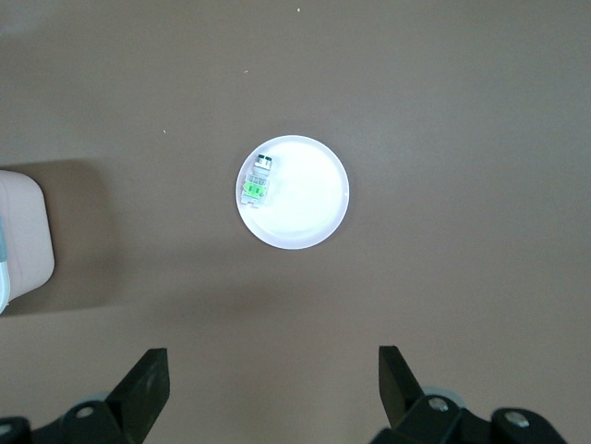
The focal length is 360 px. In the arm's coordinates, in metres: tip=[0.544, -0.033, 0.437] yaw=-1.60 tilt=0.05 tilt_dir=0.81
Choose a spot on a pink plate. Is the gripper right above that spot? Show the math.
Pink plate: pixel (310, 203)
Where the gripper would land: (299, 238)
Gap right in the picture ≈ 0.019 m
Gap up in the picture ≈ 0.059 m
Picture right, in the arm's axes = (cos(yaw), sin(yaw)) = (cos(-1.60), sin(-1.60)) = (-0.029, -1.000)
Picture up, in the arm's axes = (-sin(yaw), cos(yaw)) = (1.000, -0.029)
Move = gap right × picture right + gap up × picture up = 0.019 × (-0.029, -1.000) + 0.059 × (1.000, -0.029) = (0.058, -0.021) m
Goal = tip + move = (0.544, -0.033) + (0.058, -0.021) = (0.602, -0.054) m
Distance to move = √(0.058² + (-0.021)²) = 0.062 m
Lined up (within 0.02 m)? 0.062 ≥ 0.02, so no
